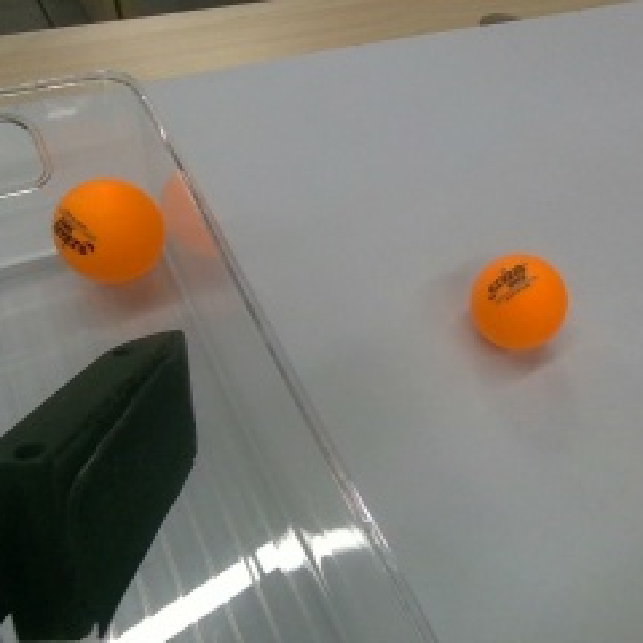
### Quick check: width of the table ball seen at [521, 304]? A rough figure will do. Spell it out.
Four centimetres.

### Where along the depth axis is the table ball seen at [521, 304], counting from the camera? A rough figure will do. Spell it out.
Twenty-three centimetres.

